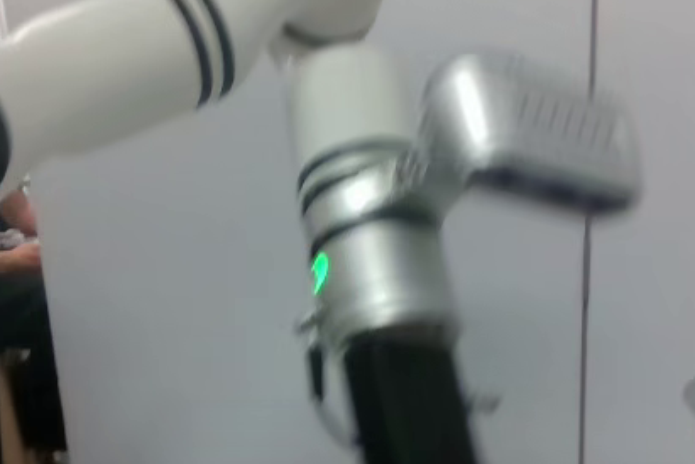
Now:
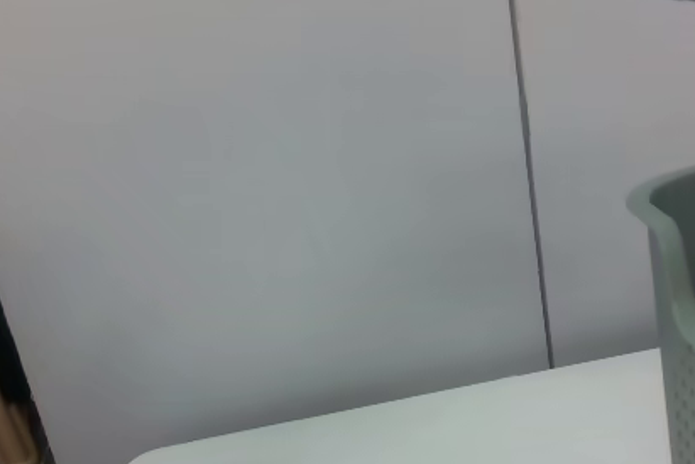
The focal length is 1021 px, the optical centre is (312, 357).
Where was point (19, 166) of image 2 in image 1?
[101, 247]
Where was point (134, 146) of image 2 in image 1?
[212, 244]
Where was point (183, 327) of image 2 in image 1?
[228, 421]
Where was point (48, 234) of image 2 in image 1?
[116, 313]
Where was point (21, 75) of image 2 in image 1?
[119, 164]
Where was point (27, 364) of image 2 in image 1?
[72, 433]
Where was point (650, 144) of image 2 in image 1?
out of view
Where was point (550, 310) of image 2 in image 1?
[586, 462]
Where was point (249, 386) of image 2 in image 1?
out of view
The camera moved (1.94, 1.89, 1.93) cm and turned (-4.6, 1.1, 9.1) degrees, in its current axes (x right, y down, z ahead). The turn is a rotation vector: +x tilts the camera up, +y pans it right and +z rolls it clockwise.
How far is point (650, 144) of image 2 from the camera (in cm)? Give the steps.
In image 1: out of view, so can't triangulate
Estimated depth ~ 71.0 cm
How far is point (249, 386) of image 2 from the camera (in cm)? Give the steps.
In image 1: out of view, so can't triangulate
Estimated depth ~ 77.2 cm
